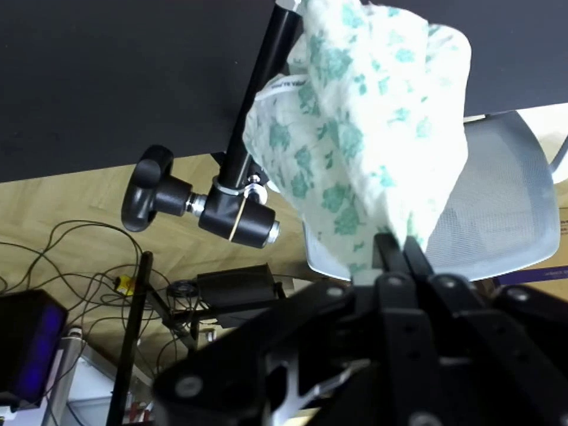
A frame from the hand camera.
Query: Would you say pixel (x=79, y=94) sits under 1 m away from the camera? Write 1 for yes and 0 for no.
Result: 1
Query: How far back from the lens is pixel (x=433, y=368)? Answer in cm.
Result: 8.2 cm
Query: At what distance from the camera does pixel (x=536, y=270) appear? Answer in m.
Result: 1.944 m
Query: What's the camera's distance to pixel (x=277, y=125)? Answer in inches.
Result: 7.8 in
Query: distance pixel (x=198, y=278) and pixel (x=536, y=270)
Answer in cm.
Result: 161.8 cm
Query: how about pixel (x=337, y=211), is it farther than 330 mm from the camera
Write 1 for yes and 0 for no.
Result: 0
